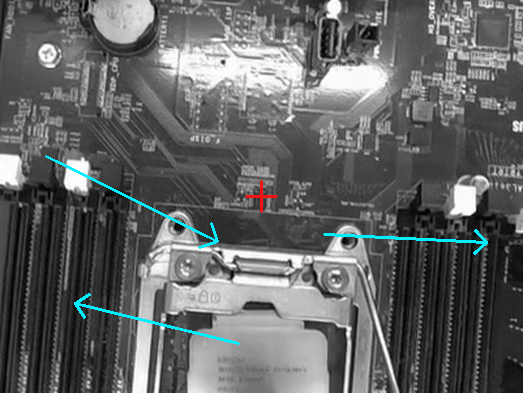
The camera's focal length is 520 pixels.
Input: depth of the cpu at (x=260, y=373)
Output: 0.156 m
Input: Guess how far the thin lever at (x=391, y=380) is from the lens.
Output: 0.167 m
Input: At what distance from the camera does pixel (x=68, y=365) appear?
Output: 0.157 m
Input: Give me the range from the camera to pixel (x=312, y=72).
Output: 0.175 m
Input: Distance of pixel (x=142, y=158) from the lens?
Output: 0.167 m
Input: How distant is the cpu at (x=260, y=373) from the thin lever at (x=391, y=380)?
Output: 0.044 m
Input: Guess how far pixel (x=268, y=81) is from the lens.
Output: 0.173 m
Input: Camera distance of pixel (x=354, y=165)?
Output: 0.173 m
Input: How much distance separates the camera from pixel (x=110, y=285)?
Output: 0.161 m
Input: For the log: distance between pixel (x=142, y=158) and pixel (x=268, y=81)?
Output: 0.048 m
